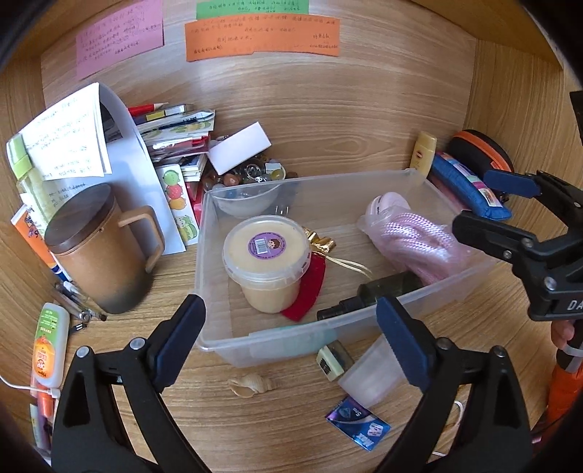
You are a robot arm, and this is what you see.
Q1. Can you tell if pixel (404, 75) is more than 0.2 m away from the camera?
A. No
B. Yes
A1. B. Yes

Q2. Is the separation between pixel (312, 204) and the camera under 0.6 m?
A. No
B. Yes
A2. B. Yes

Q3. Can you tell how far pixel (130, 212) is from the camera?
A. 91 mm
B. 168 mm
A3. B. 168 mm

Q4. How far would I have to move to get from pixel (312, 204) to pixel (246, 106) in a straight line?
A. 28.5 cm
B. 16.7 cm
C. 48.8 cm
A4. B. 16.7 cm

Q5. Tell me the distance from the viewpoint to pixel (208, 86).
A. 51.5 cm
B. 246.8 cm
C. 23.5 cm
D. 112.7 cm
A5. C. 23.5 cm

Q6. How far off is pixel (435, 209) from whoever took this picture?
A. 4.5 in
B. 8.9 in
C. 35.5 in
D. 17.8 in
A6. B. 8.9 in

